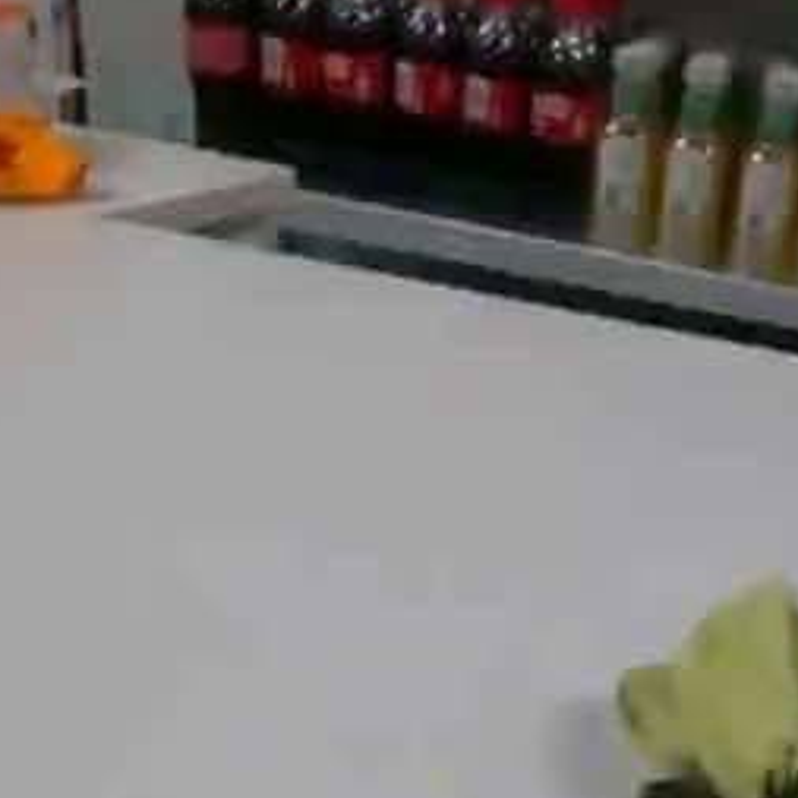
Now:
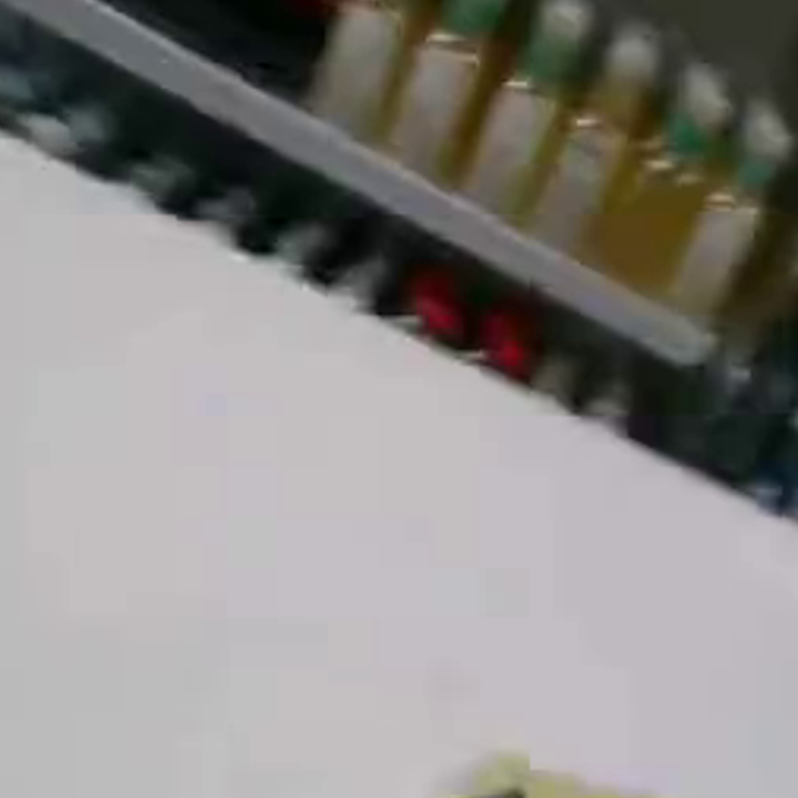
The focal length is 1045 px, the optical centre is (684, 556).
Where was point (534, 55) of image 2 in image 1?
[766, 126]
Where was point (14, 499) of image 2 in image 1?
[468, 473]
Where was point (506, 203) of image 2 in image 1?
[771, 266]
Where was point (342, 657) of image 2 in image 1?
[747, 544]
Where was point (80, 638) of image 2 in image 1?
[543, 547]
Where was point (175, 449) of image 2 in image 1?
[570, 432]
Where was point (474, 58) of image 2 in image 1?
[713, 149]
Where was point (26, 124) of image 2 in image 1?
hidden
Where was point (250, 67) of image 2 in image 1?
[534, 222]
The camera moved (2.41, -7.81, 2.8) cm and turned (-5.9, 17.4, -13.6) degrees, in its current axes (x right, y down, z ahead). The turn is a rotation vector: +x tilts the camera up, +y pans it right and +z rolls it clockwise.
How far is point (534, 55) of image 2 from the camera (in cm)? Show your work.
Same point in image 1: (766, 126)
Lens distortion: small
With the camera's turn undone = (766, 126) rotated by (5.9, -17.4, 13.6) degrees = (563, -14)
Parallax in y = -14 - 55 = -69 px
Pixels from centre = -14 - 556 = -570 px
Depth = (focal length × move down - pixels from centre × move ahead) / parallax = (1045 × (-7.81) - (-570) × 2.8) / (-69) = (-8161.45 - (-1596)) / (-69) = -6565.45 / (-69) = 95.2 cm
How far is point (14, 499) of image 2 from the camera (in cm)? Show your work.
Same point in image 1: (468, 473)
Lens distortion: too large to triangulate
Depth by eye ≈ 29.4 cm
